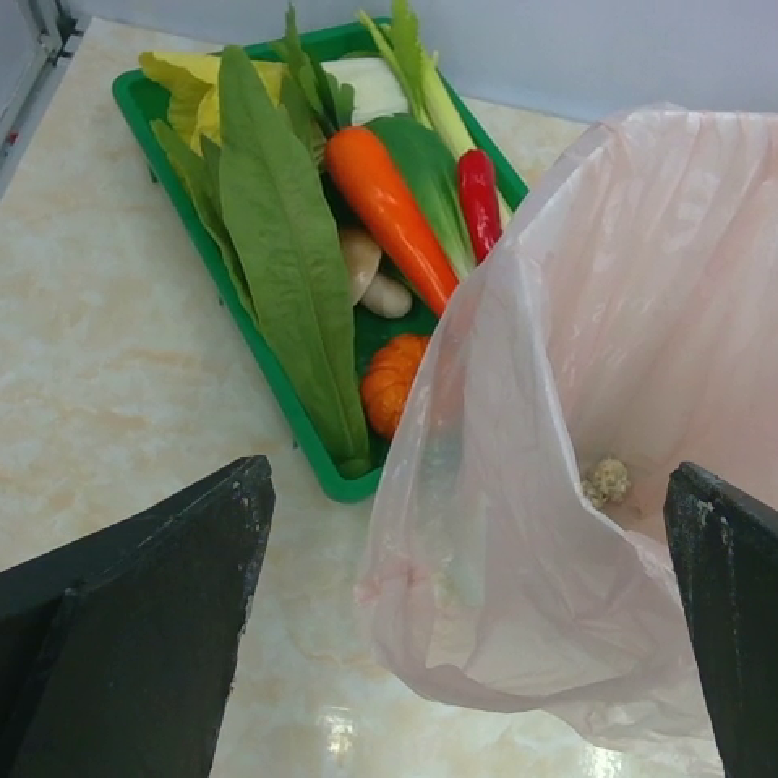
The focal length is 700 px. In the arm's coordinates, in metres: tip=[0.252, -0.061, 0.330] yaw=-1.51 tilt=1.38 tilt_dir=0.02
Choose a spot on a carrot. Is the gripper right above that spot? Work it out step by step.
Carrot: pixel (362, 169)
Where the gripper would land: (380, 625)
Offset right in the image: about -0.027 m
Offset up in the image: about 0.299 m
Image right, in the arm's axes = (cos(yaw), sin(yaw)) = (cos(-1.51), sin(-1.51)) = (0.061, -0.998)
Image up, in the arm's axes = (-sin(yaw), cos(yaw)) = (0.998, 0.061)
Move = offset right * image right + offset up * image up = -0.027 * (0.061, -0.998) + 0.299 * (0.998, 0.061) = (0.297, 0.045) m
New position = tip + move = (0.252, -0.061) + (0.297, 0.045) = (0.549, -0.016) m
Distance to move = sqrt(0.297^2 + 0.045^2) = 0.300 m
Lined up (within 0.02 m)? 0.300 >= 0.02, so no
